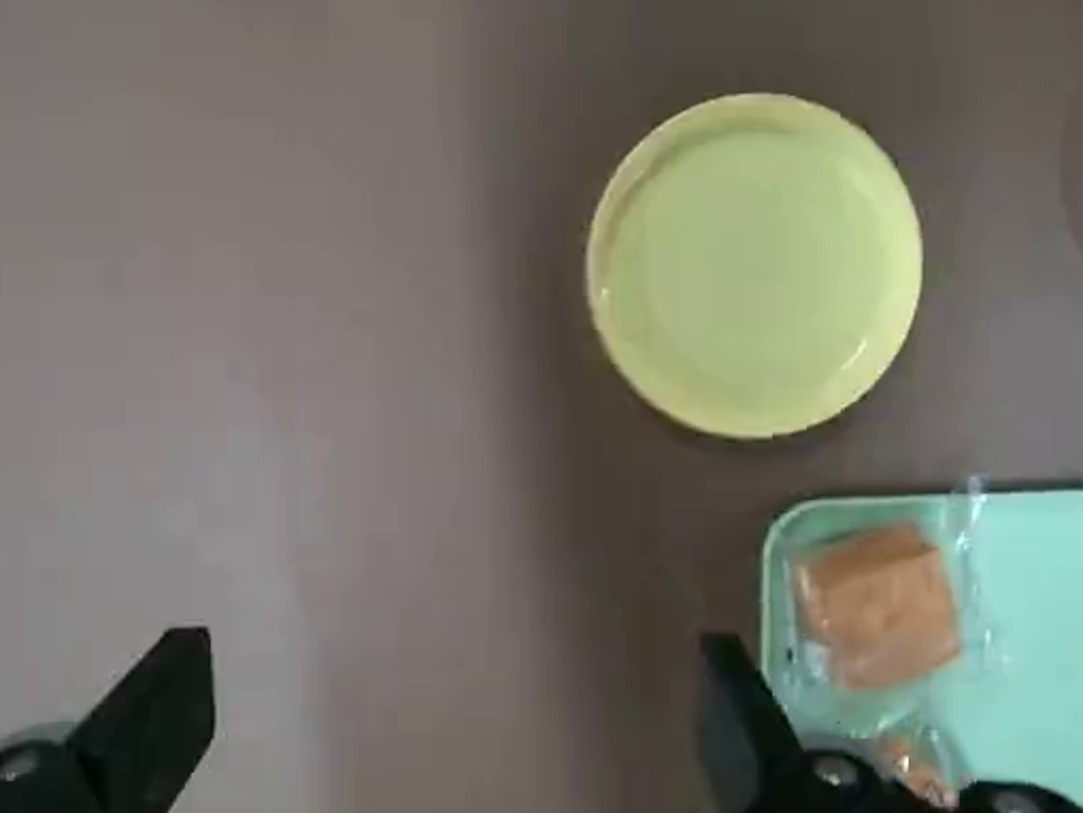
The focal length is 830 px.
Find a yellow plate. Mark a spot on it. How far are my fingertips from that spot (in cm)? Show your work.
Where the fingertips would meet: pixel (460, 643), depth ≈ 15.6 cm
Yellow plate: pixel (752, 252), depth ≈ 46.0 cm
Ahead = object depth - fingertip depth = 46.0 - 15.6 = 30.4 cm
Right of the fingertips ≈ 14.7 cm
Down from the fingertips ≈ -12.0 cm
Total distance = sqrt(ahead^2 + right^2 + down^2) = sqrt(30.4^2 + 14.7^2 + (-12.0)^2) = 35.8 cm
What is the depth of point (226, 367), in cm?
45.6
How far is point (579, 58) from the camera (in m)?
0.452
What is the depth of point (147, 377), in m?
0.455
